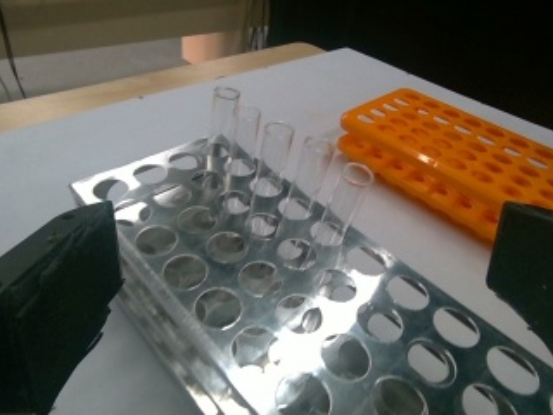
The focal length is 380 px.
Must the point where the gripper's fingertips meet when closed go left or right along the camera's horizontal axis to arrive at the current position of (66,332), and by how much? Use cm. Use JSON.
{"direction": "left", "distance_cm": 4.4}

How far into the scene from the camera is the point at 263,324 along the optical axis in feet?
0.475

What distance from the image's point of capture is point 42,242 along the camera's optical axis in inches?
2.61

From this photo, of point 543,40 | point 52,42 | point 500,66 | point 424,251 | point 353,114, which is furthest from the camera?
point 52,42

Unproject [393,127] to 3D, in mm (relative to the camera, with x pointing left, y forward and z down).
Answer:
(-107, 347, -74)

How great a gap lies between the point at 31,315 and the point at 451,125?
1.242ft

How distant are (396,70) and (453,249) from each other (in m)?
0.395

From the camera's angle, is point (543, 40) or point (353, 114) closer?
point (353, 114)

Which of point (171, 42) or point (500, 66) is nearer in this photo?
point (500, 66)

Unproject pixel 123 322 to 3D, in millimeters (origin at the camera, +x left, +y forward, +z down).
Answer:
(89, 214, 67)

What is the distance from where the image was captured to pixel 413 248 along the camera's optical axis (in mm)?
297

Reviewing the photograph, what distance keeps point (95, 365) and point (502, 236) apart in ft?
0.646

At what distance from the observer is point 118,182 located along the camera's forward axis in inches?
7.87

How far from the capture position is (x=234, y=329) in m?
0.141

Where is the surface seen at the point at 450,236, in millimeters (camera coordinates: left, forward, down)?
(-143, 314, 23)

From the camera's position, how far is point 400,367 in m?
0.139

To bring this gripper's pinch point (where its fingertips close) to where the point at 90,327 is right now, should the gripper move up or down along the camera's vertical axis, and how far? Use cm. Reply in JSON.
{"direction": "down", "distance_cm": 1.8}

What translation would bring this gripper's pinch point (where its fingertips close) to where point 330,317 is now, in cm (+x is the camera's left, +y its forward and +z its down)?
(-1.5, 3.9, 3.8)

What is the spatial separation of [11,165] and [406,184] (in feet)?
1.122

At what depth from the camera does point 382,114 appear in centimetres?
37.1

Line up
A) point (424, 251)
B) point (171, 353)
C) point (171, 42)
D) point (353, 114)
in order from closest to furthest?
point (171, 353) → point (424, 251) → point (353, 114) → point (171, 42)

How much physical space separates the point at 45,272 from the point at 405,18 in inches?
53.19

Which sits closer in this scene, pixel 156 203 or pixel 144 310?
pixel 144 310

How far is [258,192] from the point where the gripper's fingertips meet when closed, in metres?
0.097

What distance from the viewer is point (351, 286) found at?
0.166 m

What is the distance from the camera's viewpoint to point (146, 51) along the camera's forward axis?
2.265 m

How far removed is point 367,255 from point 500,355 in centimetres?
6.6
